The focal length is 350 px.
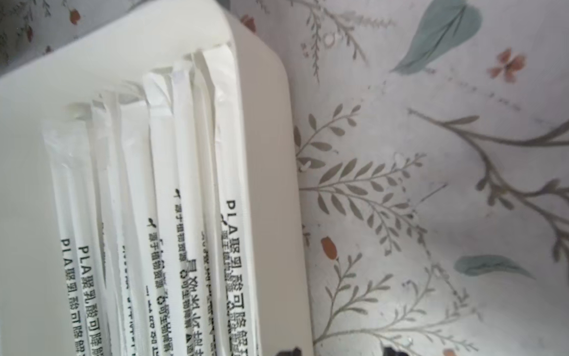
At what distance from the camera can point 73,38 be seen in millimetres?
253

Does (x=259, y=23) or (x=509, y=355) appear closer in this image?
(x=509, y=355)

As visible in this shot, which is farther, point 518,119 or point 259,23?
point 259,23

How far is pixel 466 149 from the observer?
0.378 ft

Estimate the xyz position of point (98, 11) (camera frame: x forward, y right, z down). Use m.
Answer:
(0.236, -0.112, -0.096)

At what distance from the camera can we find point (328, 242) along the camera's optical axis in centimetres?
14.6

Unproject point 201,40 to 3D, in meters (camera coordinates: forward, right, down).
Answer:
(0.168, -0.036, -0.059)

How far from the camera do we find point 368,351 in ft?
0.453

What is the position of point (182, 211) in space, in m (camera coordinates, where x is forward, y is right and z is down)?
(0.185, -0.048, 0.015)

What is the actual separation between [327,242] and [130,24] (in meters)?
0.121

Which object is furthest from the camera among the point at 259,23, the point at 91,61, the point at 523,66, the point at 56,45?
the point at 56,45

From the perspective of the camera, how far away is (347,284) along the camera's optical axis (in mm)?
141

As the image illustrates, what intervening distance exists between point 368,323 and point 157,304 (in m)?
0.115

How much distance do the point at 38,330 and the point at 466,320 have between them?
234 millimetres

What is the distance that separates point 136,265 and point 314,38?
0.146 m

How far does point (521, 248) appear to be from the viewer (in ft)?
0.348

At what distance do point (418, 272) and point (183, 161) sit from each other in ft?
0.396

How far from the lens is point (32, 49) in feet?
0.929

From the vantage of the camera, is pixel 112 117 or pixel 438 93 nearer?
pixel 438 93

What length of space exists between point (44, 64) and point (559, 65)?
225 millimetres

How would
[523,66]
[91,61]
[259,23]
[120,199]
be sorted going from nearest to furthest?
[523,66]
[259,23]
[91,61]
[120,199]

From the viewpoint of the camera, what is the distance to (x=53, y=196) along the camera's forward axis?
23.6cm

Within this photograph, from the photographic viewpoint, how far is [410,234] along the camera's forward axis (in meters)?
0.127
